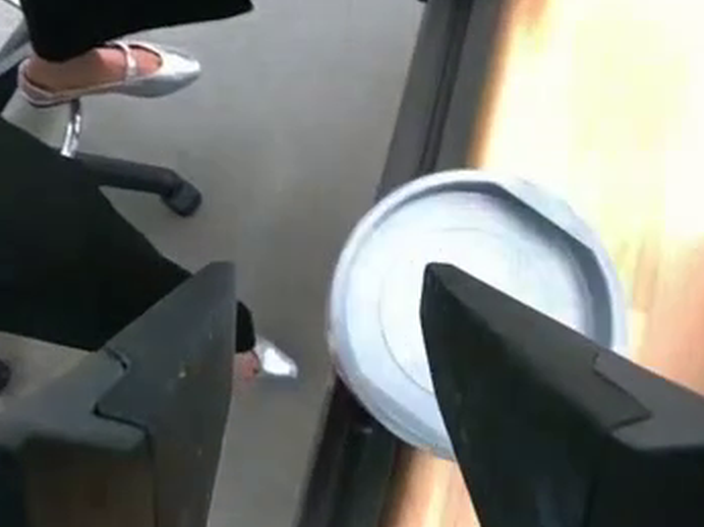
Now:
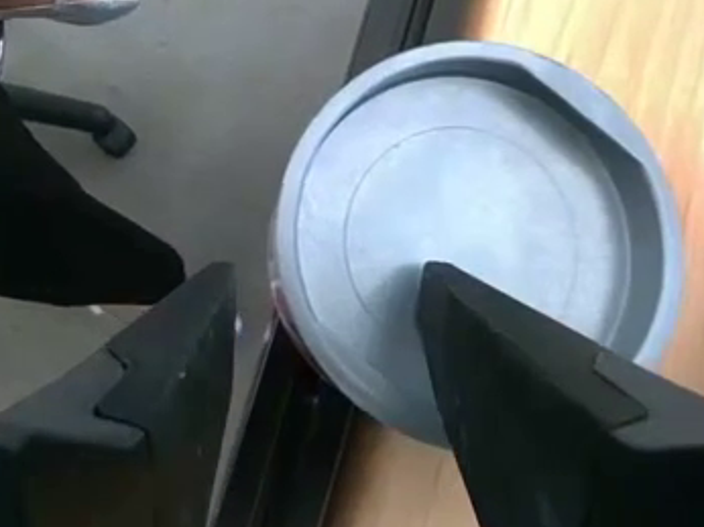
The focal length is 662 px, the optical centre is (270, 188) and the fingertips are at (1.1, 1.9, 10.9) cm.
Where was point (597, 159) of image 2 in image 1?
[564, 246]
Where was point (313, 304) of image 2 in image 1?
[362, 363]
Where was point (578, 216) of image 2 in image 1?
[553, 292]
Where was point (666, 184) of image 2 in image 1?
[614, 268]
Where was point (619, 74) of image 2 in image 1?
[597, 168]
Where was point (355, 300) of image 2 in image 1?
[392, 364]
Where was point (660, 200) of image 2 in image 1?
[609, 281]
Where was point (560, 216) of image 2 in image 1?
[540, 291]
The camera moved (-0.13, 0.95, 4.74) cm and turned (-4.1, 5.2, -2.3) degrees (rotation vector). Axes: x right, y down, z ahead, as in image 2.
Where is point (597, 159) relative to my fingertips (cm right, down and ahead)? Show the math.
Match in image 1: (564, 246)
Lens distortion: small
With the camera's turn undone = (564, 246) rotated by (4.1, -5.2, 2.3) degrees = (492, 207)
Parallax in x = 492 - 597 = -105 px
Pixels from centre = 492 - 270 = 222 px
Depth = (focal length * move right - pixels from centre * move ahead) / parallax = (662 * (-0.13) - 222 * 4.74) / (-105) = (-86.06 - 1052.28) / (-105) = -1138.34 / (-105) = 10.8 cm
Right of the camera = (x - centre x) * depth / focal length = (597 - 270) * 10.8 / 662 = 5.3 cm
Down from the camera = (y - centre y) * depth / focal length = (159 - 188) * 10.8 / 662 = -0.5 cm
Offset = (right, down, depth) - fingertips = (5.3, -0.5, 10.8) - (1.1, 1.9, 10.9) = (4.2, -2.4, -0.1) cm
Between the fingers? no
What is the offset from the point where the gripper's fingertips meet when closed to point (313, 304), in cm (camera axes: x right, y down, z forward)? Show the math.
Match in image 1: (362, 363)
Lens distortion: small
With the camera's turn undone = (362, 363) rotated by (4.1, -5.2, 2.3) degrees = (294, 314)
Parallax in x = 294 - 313 = -19 px
Pixels from centre = 294 - 270 = 24 px
Depth = (focal length * move right - pixels from centre * move ahead) / parallax = (662 * (-0.13) - 24 * 4.74) / (-19) = (-86.06 - 113.76) / (-19) = -199.82 / (-19) = 10.5 cm
Right of the camera = (x - centre x) * depth / focal length = (313 - 270) * 10.5 / 662 = 0.7 cm
Down from the camera = (y - centre y) * depth / focal length = (304 - 188) * 10.5 / 662 = 1.8 cm
Offset = (right, down, depth) - fingertips = (0.7, 1.8, 10.5) - (1.1, 1.9, 10.9) = (-0.4, -0.1, -0.4) cm
Between the fingers? yes
